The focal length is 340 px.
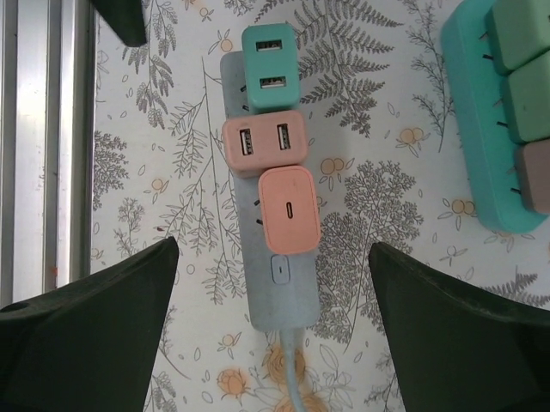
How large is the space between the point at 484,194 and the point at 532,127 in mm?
54

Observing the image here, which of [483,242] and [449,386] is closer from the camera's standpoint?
[449,386]

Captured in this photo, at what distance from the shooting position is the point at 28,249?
9.08 inches

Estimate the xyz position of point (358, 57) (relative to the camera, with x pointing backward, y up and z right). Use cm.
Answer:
(-23.5, 10.3, 5.7)

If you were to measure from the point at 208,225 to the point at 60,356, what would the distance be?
164 mm

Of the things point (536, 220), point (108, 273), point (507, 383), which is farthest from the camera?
point (536, 220)

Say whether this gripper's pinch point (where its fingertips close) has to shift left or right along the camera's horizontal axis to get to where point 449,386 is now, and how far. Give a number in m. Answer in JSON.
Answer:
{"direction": "right", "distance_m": 0.043}

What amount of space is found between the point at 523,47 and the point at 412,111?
73 millimetres

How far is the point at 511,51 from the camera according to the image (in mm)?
182

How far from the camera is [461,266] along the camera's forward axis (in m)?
0.238

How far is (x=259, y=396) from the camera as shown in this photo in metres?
0.235

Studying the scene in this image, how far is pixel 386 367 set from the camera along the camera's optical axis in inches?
9.33

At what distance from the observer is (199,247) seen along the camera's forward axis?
9.17 inches

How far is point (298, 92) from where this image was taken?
0.531 ft

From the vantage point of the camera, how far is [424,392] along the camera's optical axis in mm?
94

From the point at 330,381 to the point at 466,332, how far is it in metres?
0.189

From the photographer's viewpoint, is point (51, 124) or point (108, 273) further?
point (51, 124)

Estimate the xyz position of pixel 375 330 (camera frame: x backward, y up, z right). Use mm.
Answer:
(-237, -88, 69)

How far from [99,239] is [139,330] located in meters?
0.146

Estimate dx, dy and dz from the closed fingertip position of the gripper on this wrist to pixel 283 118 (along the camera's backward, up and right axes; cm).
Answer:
(-1.2, 6.0, 0.5)

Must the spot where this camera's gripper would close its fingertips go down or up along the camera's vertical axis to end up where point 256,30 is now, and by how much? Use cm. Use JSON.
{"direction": "up", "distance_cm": 10.3}

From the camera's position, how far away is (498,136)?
0.675ft

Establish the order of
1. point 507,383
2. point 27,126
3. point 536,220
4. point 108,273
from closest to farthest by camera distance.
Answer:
point 507,383 → point 108,273 → point 536,220 → point 27,126

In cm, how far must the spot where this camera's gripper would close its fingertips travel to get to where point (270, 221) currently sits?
1.7

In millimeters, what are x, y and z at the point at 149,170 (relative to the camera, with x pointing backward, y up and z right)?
(-232, 24, -88)
